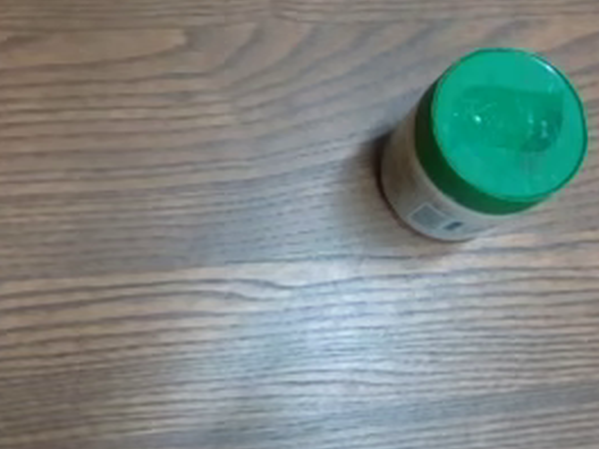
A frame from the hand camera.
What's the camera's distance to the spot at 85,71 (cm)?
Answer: 35.8 cm
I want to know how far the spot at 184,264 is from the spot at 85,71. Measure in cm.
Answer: 10.8 cm
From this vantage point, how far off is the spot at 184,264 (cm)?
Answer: 34.5 cm
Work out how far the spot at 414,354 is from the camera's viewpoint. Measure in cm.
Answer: 35.0 cm
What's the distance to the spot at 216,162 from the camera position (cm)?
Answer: 35.7 cm
